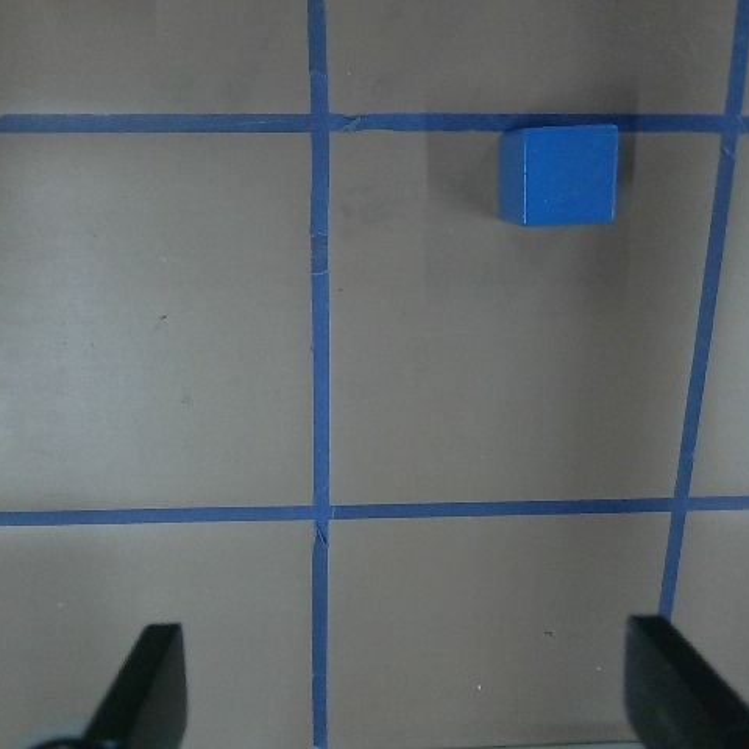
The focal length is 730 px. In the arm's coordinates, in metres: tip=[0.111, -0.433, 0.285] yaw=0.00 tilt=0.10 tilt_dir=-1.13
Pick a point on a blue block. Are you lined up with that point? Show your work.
Blue block: pixel (556, 170)
Where the gripper would land: (345, 373)
Gap right in the picture ≈ 0.109 m
Gap up in the picture ≈ 0.114 m
Picture right, in the arm's axes = (cos(yaw), sin(yaw)) = (cos(0.00), sin(0.00)) = (1.000, 0.000)
Picture up, in the arm's axes = (-sin(yaw), cos(yaw)) = (0.000, 1.000)
Move = gap right × picture right + gap up × picture up = 0.109 × (1.000, 0.000) + 0.114 × (0.000, 1.000) = (0.109, 0.114) m
Goal = tip + move = (0.111, -0.433) + (0.109, 0.114) = (0.220, -0.319) m
Distance to move = √(0.109² + 0.114²) = 0.158 m
Lined up (within 0.02 m)? 0.158 ≥ 0.02, so no
